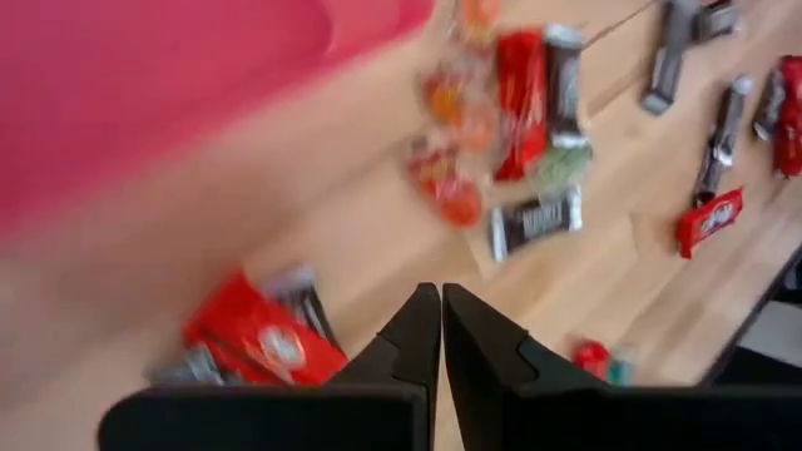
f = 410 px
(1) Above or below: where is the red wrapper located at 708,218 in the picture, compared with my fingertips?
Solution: above
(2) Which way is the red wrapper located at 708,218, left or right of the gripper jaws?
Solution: right
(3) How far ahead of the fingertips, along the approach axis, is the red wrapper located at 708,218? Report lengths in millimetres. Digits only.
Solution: 236
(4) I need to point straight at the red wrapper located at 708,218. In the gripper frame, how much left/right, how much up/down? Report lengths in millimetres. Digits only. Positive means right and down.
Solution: (253, 55)
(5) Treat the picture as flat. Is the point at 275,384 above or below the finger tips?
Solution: below
